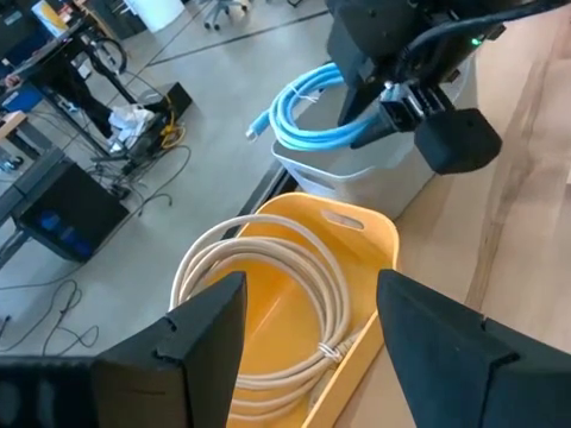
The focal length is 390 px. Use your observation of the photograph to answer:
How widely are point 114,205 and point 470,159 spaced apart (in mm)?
2692

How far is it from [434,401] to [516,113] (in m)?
0.402

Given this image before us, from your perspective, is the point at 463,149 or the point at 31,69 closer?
the point at 463,149

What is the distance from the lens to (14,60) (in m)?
2.671

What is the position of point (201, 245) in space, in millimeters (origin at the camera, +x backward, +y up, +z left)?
(-318, -26, 70)

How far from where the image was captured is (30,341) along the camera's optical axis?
2.211 m

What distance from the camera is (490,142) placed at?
0.908 feet

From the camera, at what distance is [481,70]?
0.462 m

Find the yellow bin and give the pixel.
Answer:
(358, 238)

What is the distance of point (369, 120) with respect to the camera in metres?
0.353

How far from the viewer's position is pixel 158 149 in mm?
3170

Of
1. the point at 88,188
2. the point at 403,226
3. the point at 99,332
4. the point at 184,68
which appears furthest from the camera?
the point at 184,68

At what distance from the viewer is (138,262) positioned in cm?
222.0

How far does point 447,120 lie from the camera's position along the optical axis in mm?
273

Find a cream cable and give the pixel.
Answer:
(282,296)

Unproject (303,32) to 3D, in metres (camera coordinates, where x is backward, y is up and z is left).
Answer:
(-3.336, 1.566, -0.156)

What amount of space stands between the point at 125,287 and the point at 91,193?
0.769 metres

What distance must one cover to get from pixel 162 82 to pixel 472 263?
4.401 m

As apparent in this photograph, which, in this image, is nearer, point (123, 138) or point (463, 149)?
point (463, 149)
